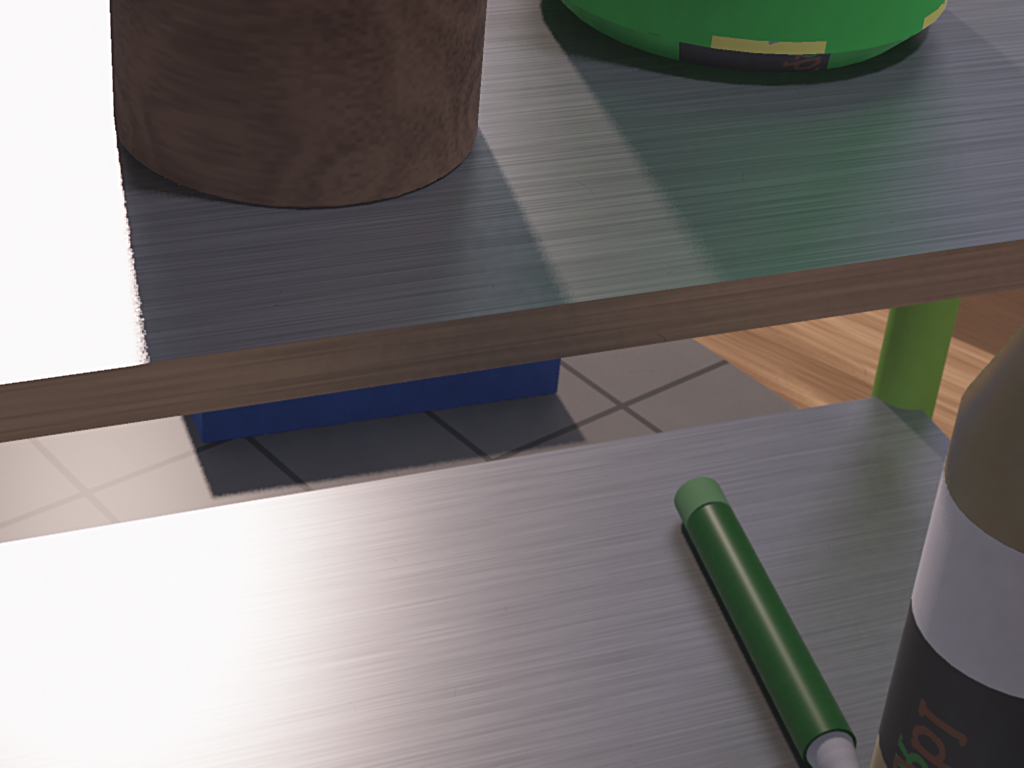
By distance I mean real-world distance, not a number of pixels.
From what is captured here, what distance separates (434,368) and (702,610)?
0.254 m

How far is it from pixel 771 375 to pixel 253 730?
22.7 cm

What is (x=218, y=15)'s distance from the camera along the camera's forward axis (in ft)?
0.861

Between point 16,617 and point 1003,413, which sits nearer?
point 1003,413

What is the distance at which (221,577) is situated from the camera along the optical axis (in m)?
0.496

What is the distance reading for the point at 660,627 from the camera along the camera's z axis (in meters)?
0.494

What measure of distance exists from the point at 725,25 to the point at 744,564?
20.8 centimetres

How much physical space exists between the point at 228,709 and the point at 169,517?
7.3 centimetres

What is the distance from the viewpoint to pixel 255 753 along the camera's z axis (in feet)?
1.467

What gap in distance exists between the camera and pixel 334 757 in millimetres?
448

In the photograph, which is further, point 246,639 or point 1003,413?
point 246,639

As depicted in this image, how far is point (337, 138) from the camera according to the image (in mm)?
272

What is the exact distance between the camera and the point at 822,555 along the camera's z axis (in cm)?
52.3

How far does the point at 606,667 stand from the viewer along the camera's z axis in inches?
18.89

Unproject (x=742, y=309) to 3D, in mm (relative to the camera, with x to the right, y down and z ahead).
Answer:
(32, -10, 274)

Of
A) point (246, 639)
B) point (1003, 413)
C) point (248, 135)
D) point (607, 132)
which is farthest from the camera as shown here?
point (246, 639)

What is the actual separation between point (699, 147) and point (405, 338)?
0.070 m

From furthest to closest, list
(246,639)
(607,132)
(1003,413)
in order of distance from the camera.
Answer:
1. (246,639)
2. (1003,413)
3. (607,132)

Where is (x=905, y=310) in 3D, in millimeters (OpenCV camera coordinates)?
(112, -21, 568)

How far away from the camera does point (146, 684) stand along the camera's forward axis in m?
0.463

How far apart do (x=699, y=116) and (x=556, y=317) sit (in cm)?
6.4

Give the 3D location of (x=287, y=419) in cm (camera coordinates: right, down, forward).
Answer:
(-6.3, 1.0, 56.1)
